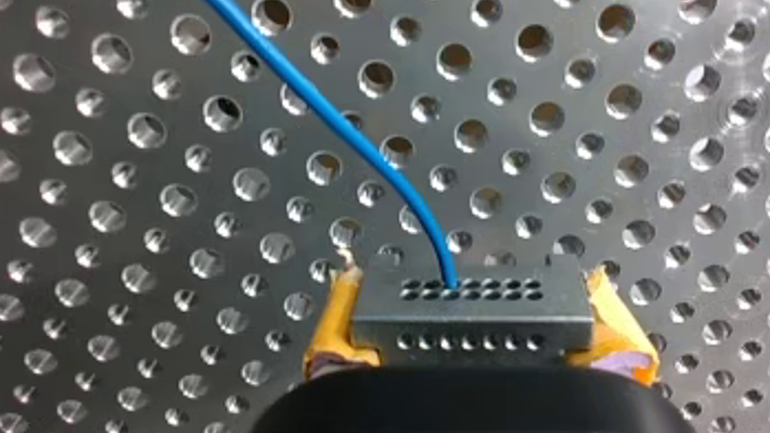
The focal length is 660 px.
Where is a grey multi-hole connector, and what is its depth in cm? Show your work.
Pixel: (515, 319)
Endpoints: (356, 310), (590, 310)
Size in the image = 590 - 356 = 234 px
Actual size: about 3.9 cm
Distance from the camera = focal length * actual size / size in the image = 660 * 3.9 / 234 = 11.0 cm
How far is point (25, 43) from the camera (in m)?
0.159
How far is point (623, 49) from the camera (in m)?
0.166
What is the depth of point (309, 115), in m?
0.170
